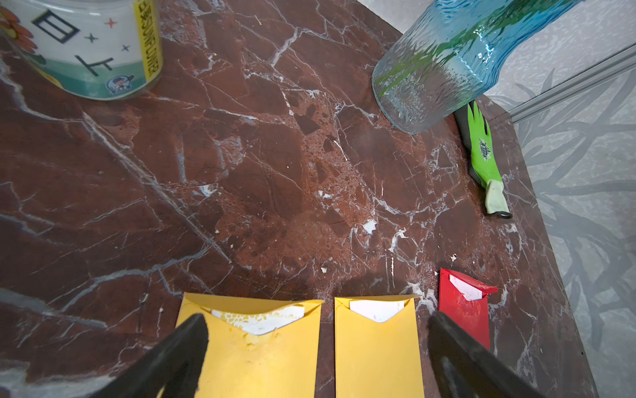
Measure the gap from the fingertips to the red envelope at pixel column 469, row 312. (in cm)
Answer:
about 30.1 centimetres
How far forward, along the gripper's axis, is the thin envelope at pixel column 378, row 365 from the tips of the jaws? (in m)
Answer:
about 0.060 metres
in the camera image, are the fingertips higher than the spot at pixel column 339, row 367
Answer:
yes
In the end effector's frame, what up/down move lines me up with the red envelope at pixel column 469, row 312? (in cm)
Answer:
17.4 centimetres down
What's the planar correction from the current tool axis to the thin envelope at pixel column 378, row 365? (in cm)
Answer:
5.9 centimetres right and 14.2 centimetres down
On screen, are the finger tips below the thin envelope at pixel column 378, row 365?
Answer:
no
